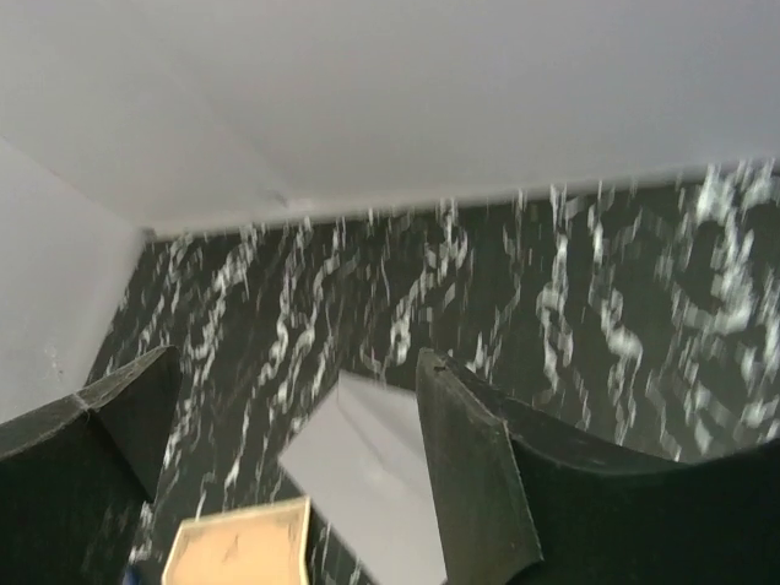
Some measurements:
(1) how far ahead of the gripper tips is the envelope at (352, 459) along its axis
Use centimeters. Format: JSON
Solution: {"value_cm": 14.2}
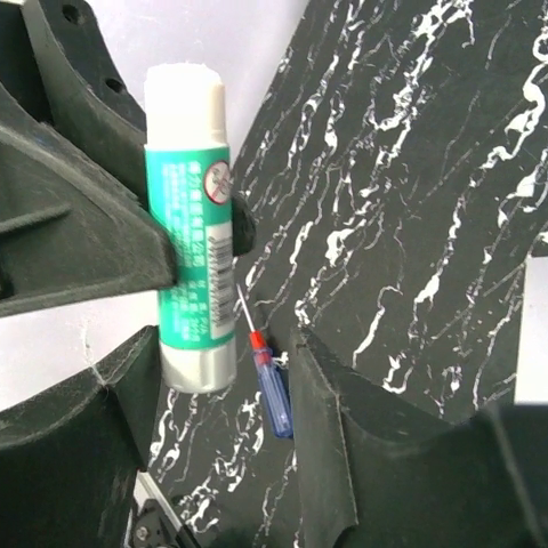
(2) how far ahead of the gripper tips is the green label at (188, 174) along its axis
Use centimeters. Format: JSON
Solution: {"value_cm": 0.5}
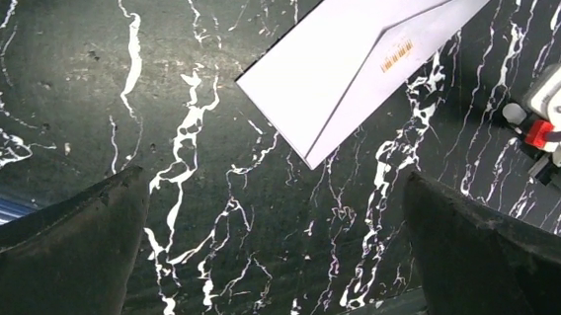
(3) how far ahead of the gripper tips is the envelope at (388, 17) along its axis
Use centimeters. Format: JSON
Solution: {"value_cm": 18.7}
